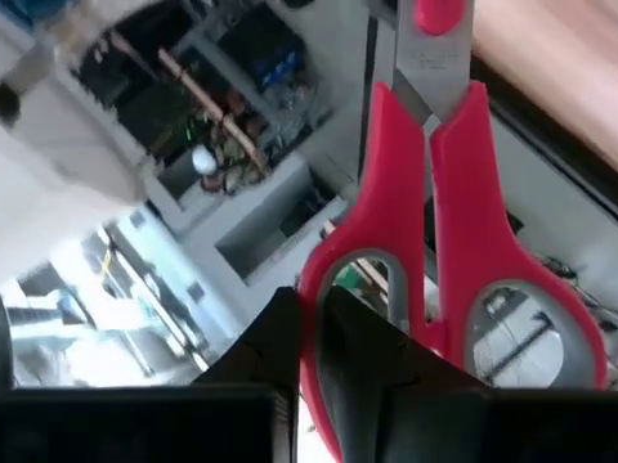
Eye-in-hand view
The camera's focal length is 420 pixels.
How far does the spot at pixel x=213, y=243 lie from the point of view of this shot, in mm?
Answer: 3810 mm
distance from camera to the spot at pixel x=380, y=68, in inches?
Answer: 99 in
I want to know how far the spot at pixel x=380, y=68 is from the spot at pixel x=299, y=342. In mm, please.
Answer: 2674 mm
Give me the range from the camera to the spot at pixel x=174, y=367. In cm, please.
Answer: 363 cm
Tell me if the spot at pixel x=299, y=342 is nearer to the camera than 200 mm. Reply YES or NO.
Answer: YES
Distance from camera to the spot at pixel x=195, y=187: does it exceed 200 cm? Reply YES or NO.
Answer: YES
